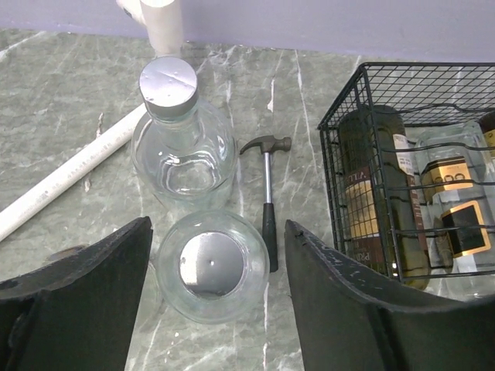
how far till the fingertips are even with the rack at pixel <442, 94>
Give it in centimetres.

30.4cm from the fingertips.

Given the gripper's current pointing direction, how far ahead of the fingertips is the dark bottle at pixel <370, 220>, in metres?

Around 0.112m to go.

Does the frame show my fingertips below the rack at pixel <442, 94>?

Yes.

